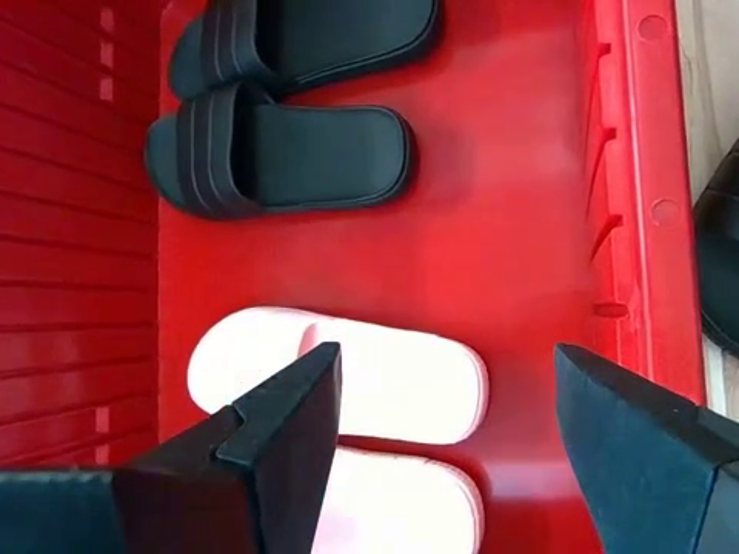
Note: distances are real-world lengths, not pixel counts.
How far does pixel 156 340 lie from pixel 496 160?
0.341 metres

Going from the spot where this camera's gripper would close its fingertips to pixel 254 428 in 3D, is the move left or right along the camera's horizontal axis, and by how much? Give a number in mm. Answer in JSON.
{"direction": "left", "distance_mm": 34}

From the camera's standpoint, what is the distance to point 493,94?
38.1 centimetres

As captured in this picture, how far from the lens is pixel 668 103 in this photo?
15.4 centimetres

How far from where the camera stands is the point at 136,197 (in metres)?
0.459

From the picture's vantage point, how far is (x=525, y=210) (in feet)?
1.207

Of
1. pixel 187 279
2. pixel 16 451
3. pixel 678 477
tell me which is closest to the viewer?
pixel 678 477

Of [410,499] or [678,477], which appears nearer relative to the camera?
[678,477]

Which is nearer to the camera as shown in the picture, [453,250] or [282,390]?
[282,390]

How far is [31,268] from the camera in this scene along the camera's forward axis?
0.378 metres

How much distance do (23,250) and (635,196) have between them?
0.396 metres

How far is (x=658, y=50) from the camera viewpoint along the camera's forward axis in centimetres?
15.5

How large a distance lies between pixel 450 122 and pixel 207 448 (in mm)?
369

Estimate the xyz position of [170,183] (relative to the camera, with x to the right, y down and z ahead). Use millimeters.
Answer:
(-168, -79, 437)

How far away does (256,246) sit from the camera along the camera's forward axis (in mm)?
449

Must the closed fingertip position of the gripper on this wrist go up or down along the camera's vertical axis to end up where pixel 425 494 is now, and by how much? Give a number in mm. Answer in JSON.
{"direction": "down", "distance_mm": 142}

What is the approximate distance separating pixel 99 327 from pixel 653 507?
439mm

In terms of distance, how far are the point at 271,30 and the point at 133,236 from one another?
8.42 inches

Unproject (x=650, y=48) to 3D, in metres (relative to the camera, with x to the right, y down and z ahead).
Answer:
(0.092, -0.075, 0.156)

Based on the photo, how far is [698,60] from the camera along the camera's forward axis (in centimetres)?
33.0

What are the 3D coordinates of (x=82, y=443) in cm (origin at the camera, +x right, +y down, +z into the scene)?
(-22.2, 13.0, 40.3)

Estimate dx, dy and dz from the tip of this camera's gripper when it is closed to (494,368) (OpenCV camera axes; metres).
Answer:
(0.076, 0.049, 0.261)

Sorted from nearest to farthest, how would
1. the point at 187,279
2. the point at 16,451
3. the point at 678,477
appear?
the point at 678,477
the point at 16,451
the point at 187,279

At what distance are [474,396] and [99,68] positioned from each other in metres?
0.404

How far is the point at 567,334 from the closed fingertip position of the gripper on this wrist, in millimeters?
273

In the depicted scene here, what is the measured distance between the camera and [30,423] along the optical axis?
14.61 inches
